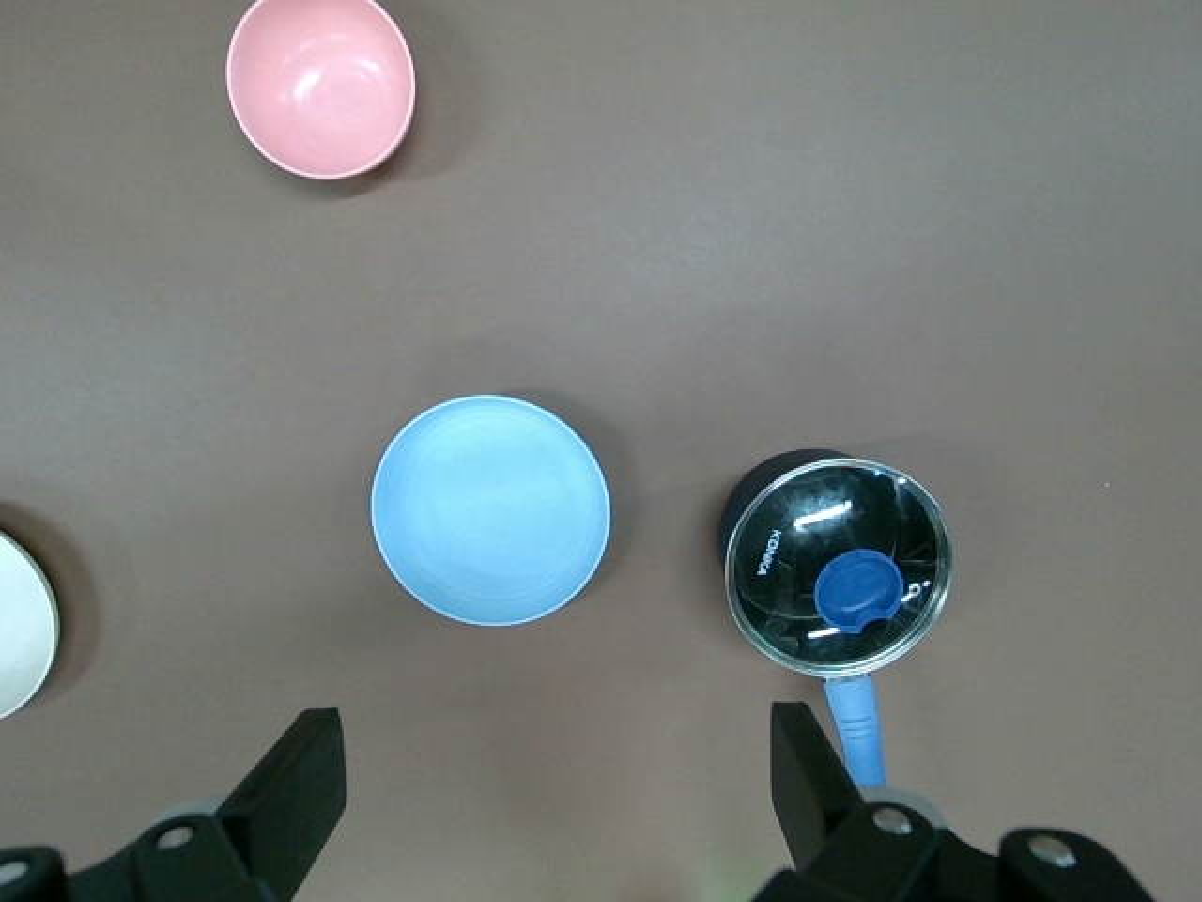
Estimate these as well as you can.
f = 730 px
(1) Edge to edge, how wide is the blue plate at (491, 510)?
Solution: ~7.8in
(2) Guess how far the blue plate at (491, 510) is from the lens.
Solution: ~24.4in
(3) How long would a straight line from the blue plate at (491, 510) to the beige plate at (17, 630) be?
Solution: ~16.4in
